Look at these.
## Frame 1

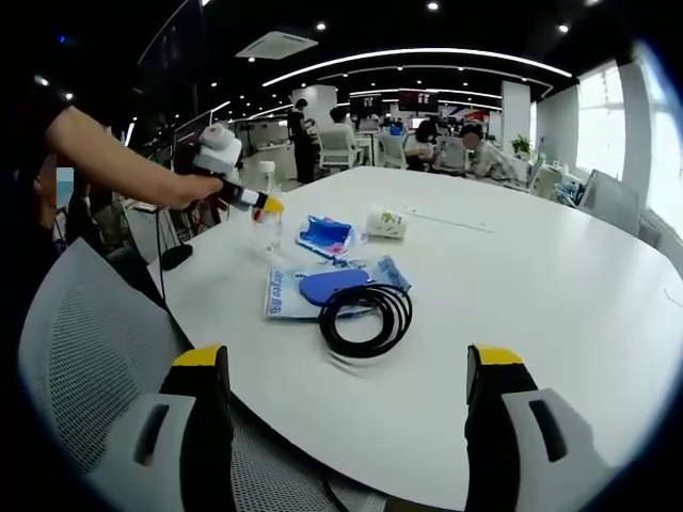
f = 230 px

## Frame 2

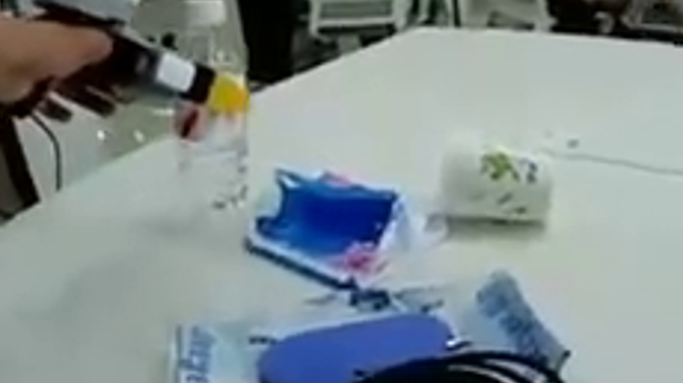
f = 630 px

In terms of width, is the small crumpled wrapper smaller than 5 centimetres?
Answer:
no
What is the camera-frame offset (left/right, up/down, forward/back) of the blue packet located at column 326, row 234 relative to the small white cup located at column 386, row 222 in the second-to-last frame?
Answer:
left: 12.5 centimetres, down: 2.4 centimetres, forward: 1.5 centimetres
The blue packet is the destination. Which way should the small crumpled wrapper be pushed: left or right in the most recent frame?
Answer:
left
